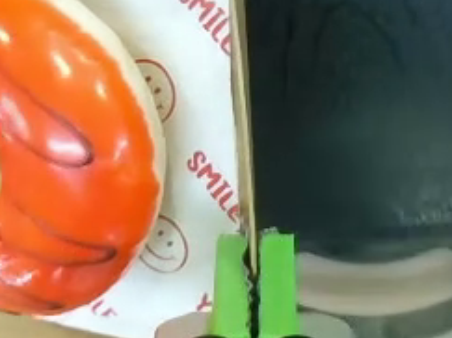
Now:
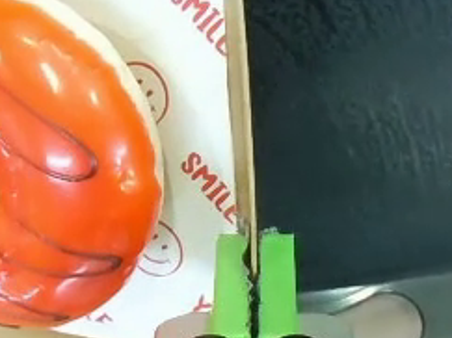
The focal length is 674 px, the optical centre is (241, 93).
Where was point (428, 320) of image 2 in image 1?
out of view
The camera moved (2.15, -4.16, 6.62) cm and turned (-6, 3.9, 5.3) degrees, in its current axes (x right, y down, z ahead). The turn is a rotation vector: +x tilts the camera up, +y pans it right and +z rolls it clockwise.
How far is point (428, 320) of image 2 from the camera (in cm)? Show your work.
In image 1: out of view, so can't triangulate
Depth by eye ≈ 22.6 cm
